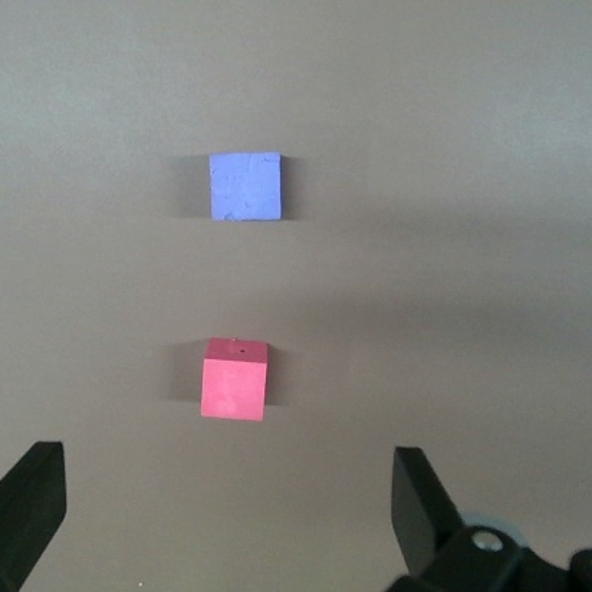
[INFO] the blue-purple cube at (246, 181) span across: 6 cm
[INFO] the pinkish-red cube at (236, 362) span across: 6 cm
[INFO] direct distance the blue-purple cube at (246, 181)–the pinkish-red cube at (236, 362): 17 cm
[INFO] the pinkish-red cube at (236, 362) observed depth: 53 cm
